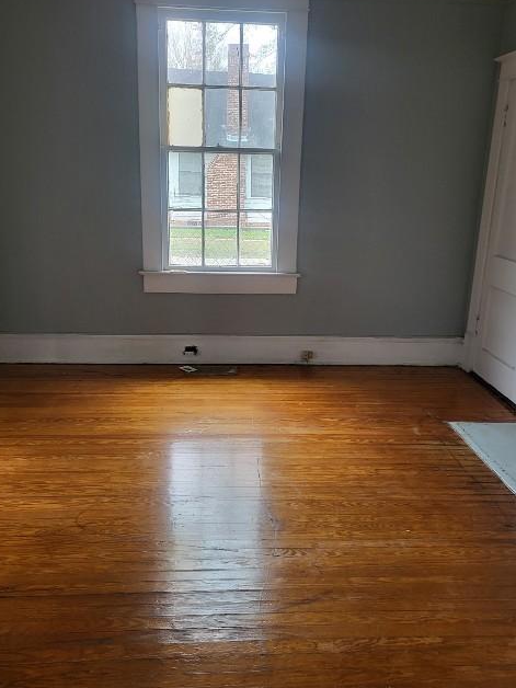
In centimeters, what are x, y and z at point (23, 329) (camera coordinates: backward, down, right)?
(-438, -11, -172)

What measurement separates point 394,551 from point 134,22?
3547mm

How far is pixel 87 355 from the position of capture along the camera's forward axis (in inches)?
176

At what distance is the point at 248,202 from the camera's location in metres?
4.29

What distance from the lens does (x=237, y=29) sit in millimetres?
3987

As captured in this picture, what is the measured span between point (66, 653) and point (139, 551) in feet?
1.75

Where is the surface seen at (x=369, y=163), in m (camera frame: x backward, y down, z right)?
(-4.26, -1.27, 0.79)

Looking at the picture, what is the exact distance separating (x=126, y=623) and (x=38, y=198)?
312 centimetres

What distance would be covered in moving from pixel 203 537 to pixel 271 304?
92.6 inches

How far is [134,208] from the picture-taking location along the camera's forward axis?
4208 mm

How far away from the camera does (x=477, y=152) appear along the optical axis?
14.1 ft

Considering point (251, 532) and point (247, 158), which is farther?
point (247, 158)

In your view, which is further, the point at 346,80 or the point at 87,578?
the point at 346,80

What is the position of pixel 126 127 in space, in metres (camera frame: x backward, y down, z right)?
(-4.07, -1.47, -0.89)

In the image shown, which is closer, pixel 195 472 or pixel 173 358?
pixel 195 472

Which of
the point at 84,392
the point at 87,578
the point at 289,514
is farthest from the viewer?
the point at 84,392

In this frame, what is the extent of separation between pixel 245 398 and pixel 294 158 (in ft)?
5.57

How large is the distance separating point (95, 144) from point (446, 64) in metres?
2.45

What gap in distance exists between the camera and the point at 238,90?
13.4 feet

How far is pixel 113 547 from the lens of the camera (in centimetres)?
234

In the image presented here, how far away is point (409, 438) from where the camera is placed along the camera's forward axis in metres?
3.39

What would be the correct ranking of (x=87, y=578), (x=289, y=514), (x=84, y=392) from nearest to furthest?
1. (x=87, y=578)
2. (x=289, y=514)
3. (x=84, y=392)

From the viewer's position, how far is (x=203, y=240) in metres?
4.34
